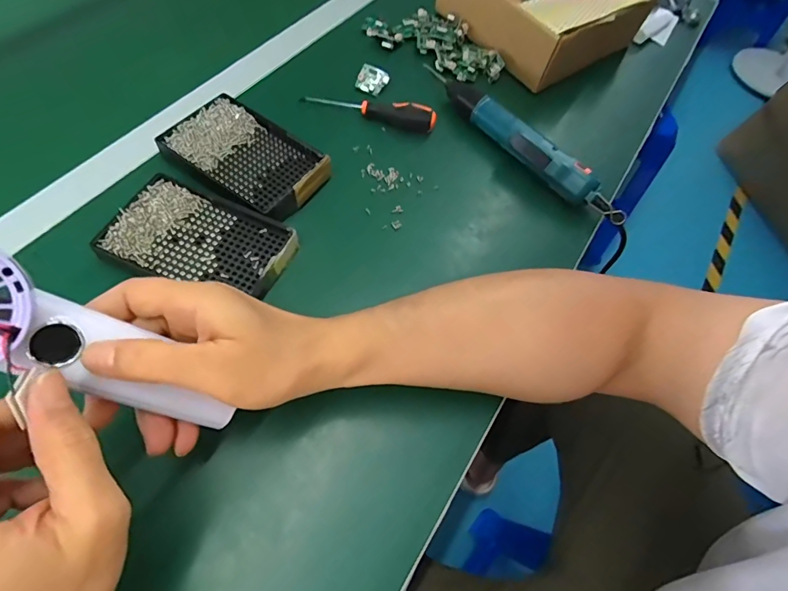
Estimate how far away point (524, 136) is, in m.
0.434
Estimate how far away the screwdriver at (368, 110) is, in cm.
46.5
